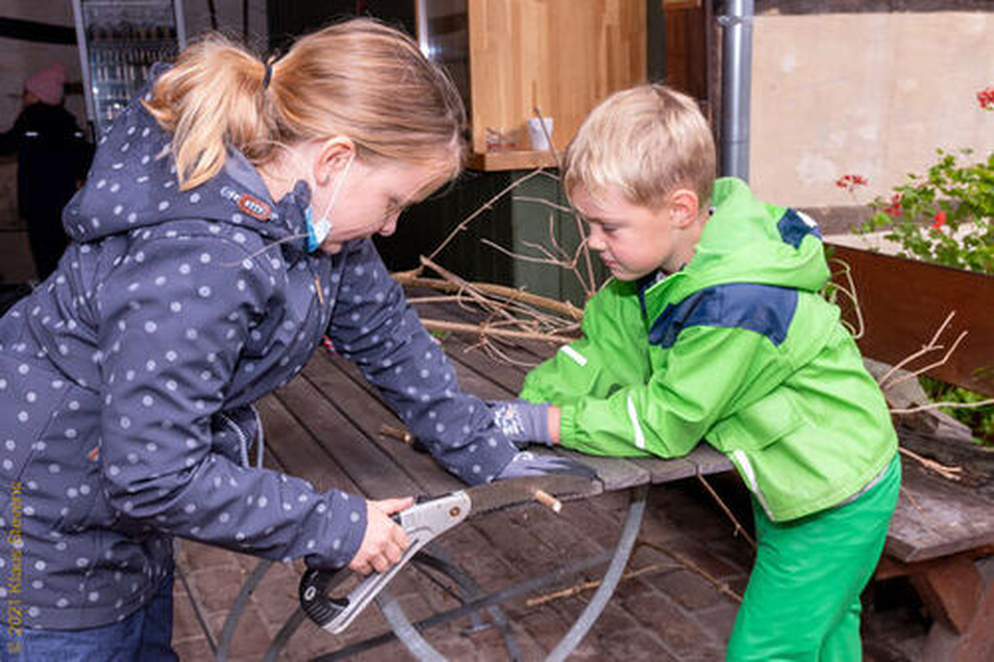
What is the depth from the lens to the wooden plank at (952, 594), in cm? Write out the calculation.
Opposite edges: (917, 567), (979, 604)
Physical size across the line of sight ≈ 17.2 cm
Size in the image = √((979 - 917)² + (604 - 567)²) = 72 px
Focal length ≈ 1020 px
Distance = focal length · physical size / size in the image = 1020 · 17.2 / 72 = 243.7 cm
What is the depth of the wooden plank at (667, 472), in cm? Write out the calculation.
Opposite edges: (635, 465), (694, 465)
Physical size across the line of sight ≈ 10.6 cm
Size in the image = 694 - 635 = 59 px
Distance = focal length · physical size / size in the image = 1020 · 10.6 / 59 = 183.3 cm
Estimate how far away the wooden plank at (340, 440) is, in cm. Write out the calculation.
Opposite edges: (289, 385), (396, 496)
Physical size across the line of sight ≈ 32.0 cm
Size in the image = √((396 - 289)² + (496 - 385)²) = 154 px
Distance = focal length · physical size / size in the image = 1020 · 32.0 / 154 = 211.9 cm
